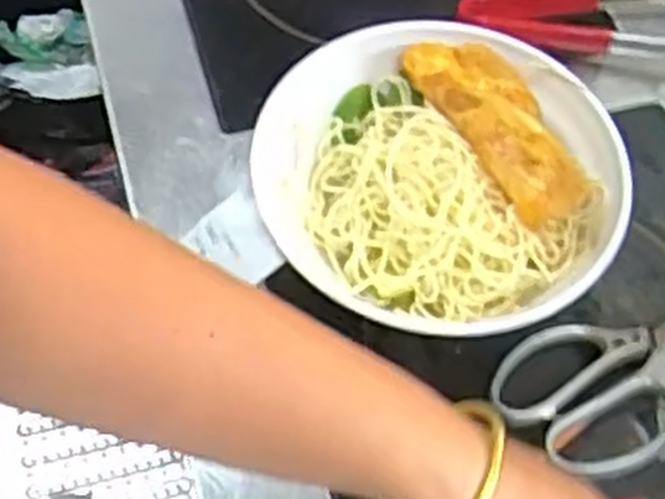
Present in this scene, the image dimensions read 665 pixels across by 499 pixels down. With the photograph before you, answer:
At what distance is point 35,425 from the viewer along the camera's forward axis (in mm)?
1314

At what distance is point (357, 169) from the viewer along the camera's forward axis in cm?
56.4

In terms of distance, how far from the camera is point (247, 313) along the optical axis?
33.8 centimetres

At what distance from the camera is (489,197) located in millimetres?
539

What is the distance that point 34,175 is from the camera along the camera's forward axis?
330mm

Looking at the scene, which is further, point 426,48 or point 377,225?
point 426,48

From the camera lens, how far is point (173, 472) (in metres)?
1.298

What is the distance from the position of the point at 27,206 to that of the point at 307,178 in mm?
275

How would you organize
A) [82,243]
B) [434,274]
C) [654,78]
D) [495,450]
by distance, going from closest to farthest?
[82,243], [495,450], [434,274], [654,78]

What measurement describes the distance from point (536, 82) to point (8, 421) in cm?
97.2

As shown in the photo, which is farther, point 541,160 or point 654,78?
point 654,78

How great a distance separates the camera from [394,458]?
33.9 cm

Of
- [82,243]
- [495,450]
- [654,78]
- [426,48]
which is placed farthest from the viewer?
[654,78]

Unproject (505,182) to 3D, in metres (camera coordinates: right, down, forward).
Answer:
(0.097, -0.037, 0.538)

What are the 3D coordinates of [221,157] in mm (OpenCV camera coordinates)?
(-74, -61, 645)

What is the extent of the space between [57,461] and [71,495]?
0.219 ft

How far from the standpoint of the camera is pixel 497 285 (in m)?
0.531

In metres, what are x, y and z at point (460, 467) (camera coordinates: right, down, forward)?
(0.046, 0.078, 0.349)

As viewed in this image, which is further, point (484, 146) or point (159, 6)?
point (159, 6)

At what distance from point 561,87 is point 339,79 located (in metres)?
0.135

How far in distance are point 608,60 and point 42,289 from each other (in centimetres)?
48.7

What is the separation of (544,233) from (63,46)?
2.989ft

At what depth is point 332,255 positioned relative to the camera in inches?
22.09
